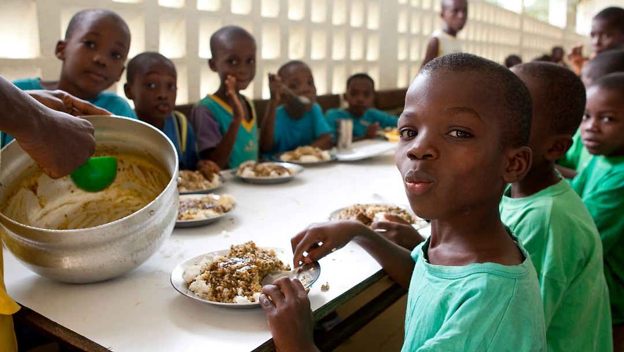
Does the green plastic ladle measure less than 0.7ft from side to side? Return JSON.
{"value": true}

What depth would a depth sensor at the camera report for the metal spoon at (298, 273) in feet? Return JSON.
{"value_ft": 3.8}

the metal spoon at (298, 273) broader than 0.06ft
Return JSON.
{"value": true}

depth of the child leaning on table at (227, 103)
Use feet. Return JSON.
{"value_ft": 7.4}

